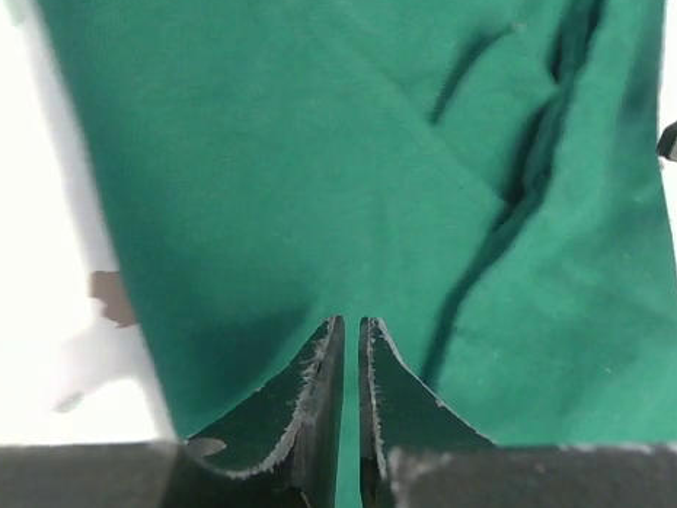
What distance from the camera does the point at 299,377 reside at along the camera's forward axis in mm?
103

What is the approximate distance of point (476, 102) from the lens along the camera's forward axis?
197 millimetres

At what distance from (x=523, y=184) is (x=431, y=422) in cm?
16.1

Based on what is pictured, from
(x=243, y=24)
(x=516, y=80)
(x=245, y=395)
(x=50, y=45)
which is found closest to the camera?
(x=50, y=45)

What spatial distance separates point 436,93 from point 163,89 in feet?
0.30

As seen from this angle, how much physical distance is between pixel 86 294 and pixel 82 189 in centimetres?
2.5

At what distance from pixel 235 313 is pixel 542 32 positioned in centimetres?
16.0

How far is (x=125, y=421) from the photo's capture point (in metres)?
0.15

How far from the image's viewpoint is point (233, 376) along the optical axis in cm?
15.8

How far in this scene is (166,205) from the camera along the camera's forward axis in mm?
139

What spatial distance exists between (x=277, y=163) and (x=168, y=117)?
0.03 meters

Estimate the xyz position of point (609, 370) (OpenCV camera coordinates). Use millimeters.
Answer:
(129, 56, 263)

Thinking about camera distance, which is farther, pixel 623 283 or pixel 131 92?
pixel 623 283

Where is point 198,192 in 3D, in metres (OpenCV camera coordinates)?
(-0.034, -0.015, 0.143)

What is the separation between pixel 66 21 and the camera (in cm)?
11.7

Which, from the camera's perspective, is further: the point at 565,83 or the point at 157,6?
the point at 565,83

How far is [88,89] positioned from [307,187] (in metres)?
0.06

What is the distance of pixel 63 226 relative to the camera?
0.13 meters

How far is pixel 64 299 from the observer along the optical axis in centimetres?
13.4

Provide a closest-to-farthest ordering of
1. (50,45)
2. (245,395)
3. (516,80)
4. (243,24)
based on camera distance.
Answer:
(50,45) → (243,24) → (245,395) → (516,80)

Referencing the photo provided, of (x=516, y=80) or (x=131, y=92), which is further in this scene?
(x=516, y=80)

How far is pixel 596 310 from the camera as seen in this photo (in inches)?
10.23

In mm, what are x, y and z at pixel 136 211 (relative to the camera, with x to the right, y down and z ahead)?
(-47, -10, 135)
